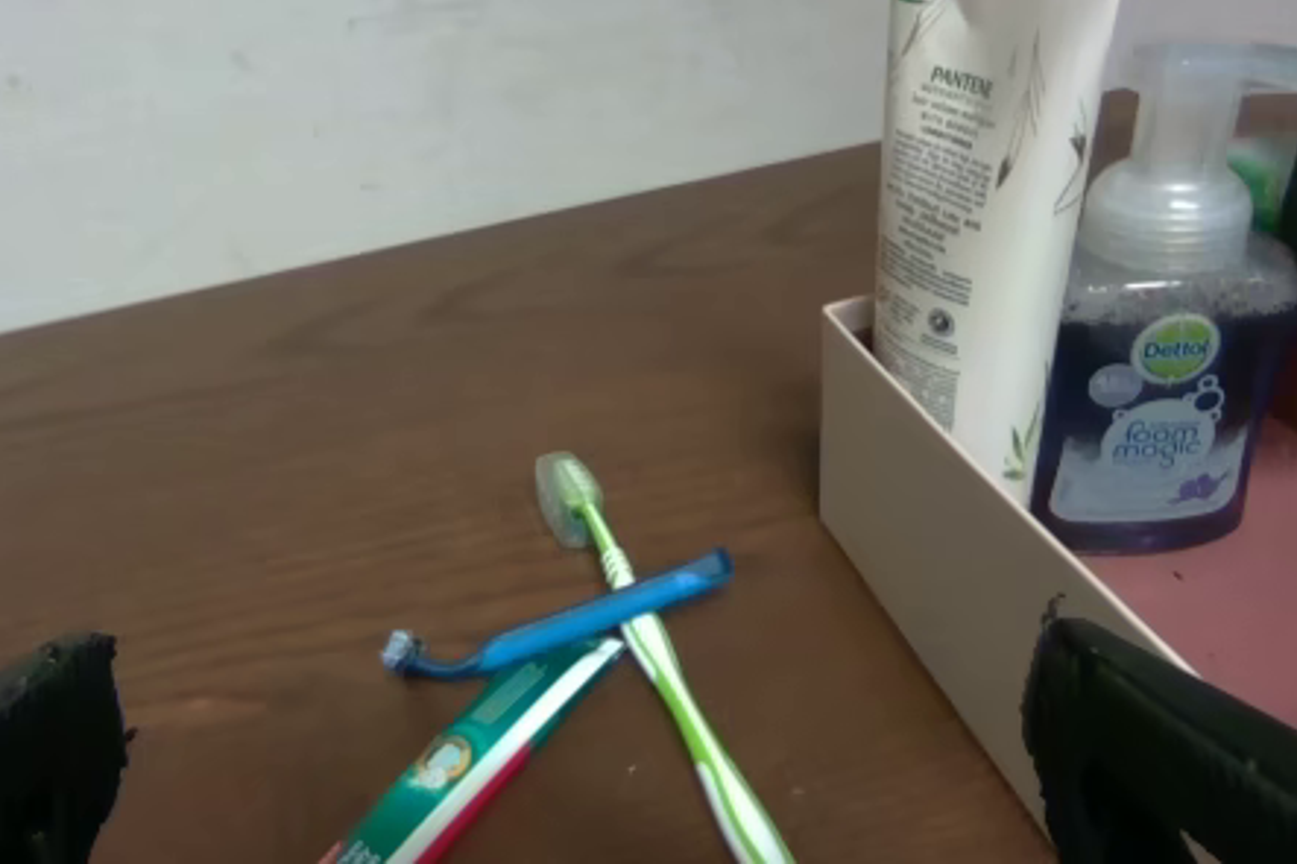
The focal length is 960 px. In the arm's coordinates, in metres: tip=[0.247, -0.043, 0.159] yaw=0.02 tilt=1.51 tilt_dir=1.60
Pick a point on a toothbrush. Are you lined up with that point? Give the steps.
Toothbrush: at (595, 616)
Where the gripper would land if lowered vertically: below the image
Offset right in the image ≈ -0.003 m
Offset up in the image ≈ 0.160 m
Image right, in the arm's axes = (cos(yaw), sin(yaw)) = (cos(0.02), sin(0.02)) = (1.000, 0.020)
Image up, in the arm's axes = (-sin(yaw), cos(yaw)) = (-0.020, 1.000)
Move = offset right × image right + offset up × image up = -0.003 × (1.000, 0.020) + 0.160 × (-0.020, 1.000) = (-0.006, 0.160) m
Target = tip + move = (0.247, -0.043) + (-0.006, 0.160) = (0.241, 0.117) m
Distance to move = √((-0.006)² + 0.160²) = 0.160 m
Lined up (within 0.02 m)? 0.160 ≥ 0.02, so no
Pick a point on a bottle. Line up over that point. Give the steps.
Bottle: at (1181, 308)
Where the gripper would land if lowered vertically: below the image
Offset right in the image ≈ 0.176 m
Offset up in the image ≈ 0.178 m
Image right, in the arm's axes = (cos(yaw), sin(yaw)) = (cos(0.02), sin(0.02)) = (1.000, 0.020)
Image up, in the arm's axes = (-sin(yaw), cos(yaw)) = (-0.020, 1.000)
Move = offset right × image right + offset up × image up = 0.176 × (1.000, 0.020) + 0.178 × (-0.020, 1.000) = (0.172, 0.182) m
Target = tip + move = (0.247, -0.043) + (0.172, 0.182) = (0.419, 0.139) m
Distance to move = √(0.172² + 0.182²) = 0.250 m
Lined up before moving (within 0.02 m)? 0.250 ≥ 0.02, so no
